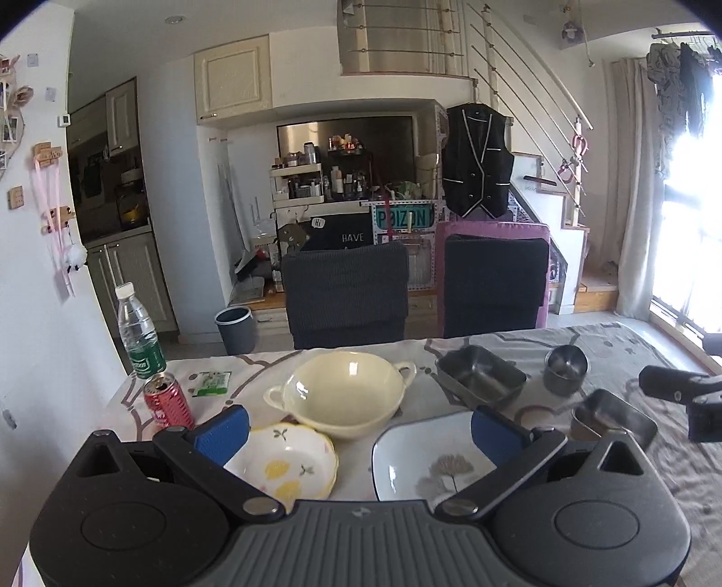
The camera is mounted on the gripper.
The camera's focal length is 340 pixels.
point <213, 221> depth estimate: 2.003 meters
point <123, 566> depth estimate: 0.035 meters
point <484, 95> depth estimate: 1.626 meters
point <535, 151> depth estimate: 1.794 meters
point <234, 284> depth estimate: 2.383 meters
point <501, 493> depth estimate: 0.064 meters
